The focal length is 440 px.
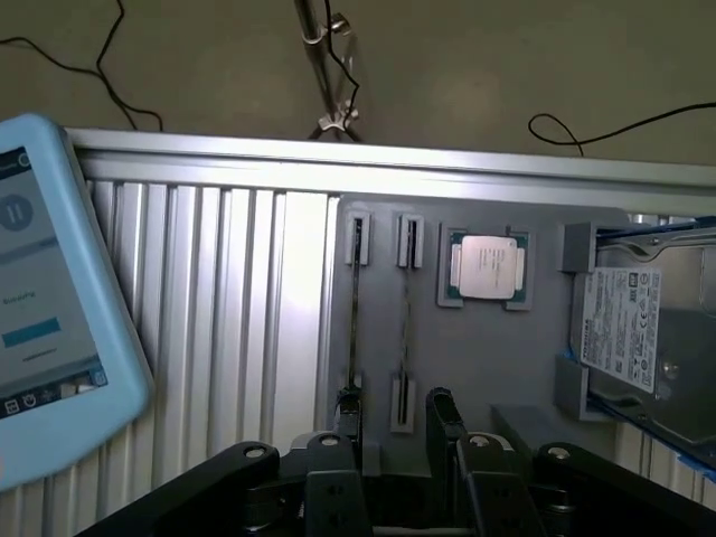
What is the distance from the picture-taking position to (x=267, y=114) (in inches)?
46.29

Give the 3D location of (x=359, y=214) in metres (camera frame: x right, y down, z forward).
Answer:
(0.002, -0.038, 0.286)

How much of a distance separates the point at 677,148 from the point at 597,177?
112.0 centimetres

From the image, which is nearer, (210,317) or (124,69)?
(210,317)

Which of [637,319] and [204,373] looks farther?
[204,373]

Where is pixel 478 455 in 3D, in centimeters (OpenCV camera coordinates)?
(2.7, 4.1, 9.9)

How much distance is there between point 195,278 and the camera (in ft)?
1.056

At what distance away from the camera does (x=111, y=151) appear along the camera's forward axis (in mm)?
320

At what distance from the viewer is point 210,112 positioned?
1176 millimetres

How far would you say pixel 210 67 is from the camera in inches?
46.28

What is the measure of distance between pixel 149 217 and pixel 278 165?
10.2cm

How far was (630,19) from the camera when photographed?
117.4cm

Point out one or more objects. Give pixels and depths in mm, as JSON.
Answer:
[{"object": "labelled drive", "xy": [620, 330], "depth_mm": 243}, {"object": "blue-edged pendant", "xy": [45, 301], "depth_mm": 285}, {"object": "square silver processor", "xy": [487, 269], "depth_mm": 295}]

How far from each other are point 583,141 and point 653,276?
111.5 centimetres

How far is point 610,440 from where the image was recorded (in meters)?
0.311

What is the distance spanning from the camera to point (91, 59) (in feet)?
3.860

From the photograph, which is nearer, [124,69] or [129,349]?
[129,349]

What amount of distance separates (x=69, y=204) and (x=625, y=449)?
419 millimetres
